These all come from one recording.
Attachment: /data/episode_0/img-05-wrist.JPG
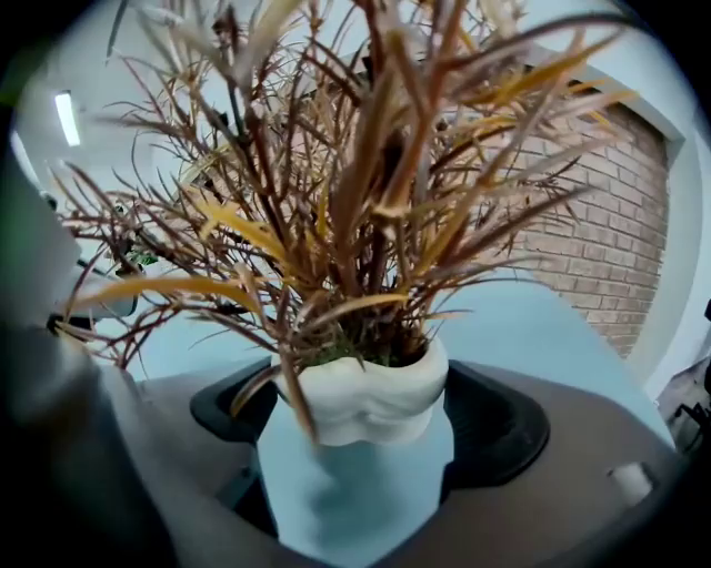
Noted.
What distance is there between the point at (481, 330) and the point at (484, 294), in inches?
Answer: Around 4.5 inches
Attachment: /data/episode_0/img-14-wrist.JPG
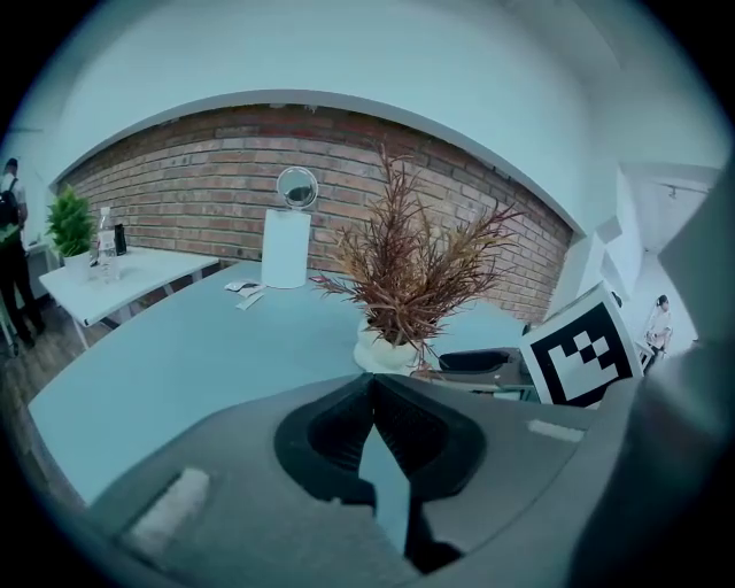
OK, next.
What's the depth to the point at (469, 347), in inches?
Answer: Around 14.6 inches
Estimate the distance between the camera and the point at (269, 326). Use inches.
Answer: Around 11.8 inches
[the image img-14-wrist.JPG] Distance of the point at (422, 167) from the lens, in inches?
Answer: Around 24.4 inches
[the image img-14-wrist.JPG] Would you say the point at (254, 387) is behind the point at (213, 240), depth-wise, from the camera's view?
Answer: Nope
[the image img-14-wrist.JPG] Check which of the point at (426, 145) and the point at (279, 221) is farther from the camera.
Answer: The point at (426, 145)
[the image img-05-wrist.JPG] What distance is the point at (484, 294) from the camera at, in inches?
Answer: Around 10.3 inches
